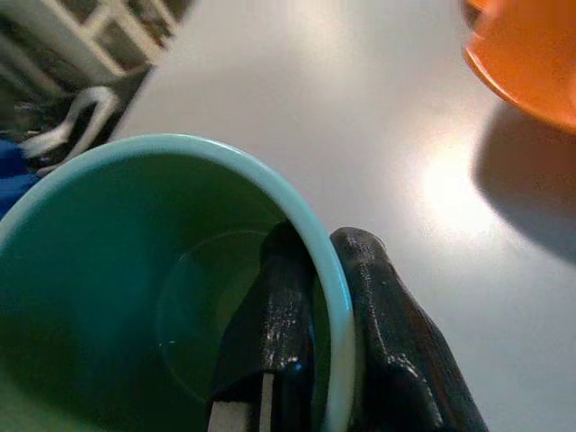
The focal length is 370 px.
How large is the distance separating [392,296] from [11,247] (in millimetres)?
82

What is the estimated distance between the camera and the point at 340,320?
0.210 feet

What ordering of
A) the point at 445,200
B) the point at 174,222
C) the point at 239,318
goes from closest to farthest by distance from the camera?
the point at 239,318 → the point at 174,222 → the point at 445,200

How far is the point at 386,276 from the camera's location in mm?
67

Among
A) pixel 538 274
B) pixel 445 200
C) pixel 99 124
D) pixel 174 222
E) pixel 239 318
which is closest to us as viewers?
pixel 239 318

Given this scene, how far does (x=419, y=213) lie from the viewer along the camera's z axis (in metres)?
0.24

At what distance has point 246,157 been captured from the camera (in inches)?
2.90

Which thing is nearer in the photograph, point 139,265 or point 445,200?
point 139,265

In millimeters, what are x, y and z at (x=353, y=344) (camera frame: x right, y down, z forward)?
(11, 21, 62)

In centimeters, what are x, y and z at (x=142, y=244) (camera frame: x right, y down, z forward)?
(-4.8, 0.8, 11.8)

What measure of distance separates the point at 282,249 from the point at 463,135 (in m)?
0.23

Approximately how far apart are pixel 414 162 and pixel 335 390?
23.1 centimetres

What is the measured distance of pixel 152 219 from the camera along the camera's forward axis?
111 millimetres

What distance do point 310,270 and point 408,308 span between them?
0.02 meters

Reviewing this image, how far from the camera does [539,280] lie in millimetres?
193

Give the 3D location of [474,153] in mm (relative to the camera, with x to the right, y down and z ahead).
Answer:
(124, -44, 247)

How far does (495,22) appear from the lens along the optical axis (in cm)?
22.6

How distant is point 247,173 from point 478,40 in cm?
21.9

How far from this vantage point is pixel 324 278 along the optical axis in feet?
0.22

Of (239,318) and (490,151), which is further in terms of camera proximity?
(490,151)

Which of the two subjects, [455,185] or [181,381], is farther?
[455,185]

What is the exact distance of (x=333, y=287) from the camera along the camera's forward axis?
0.07m

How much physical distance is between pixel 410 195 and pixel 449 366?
0.21 meters
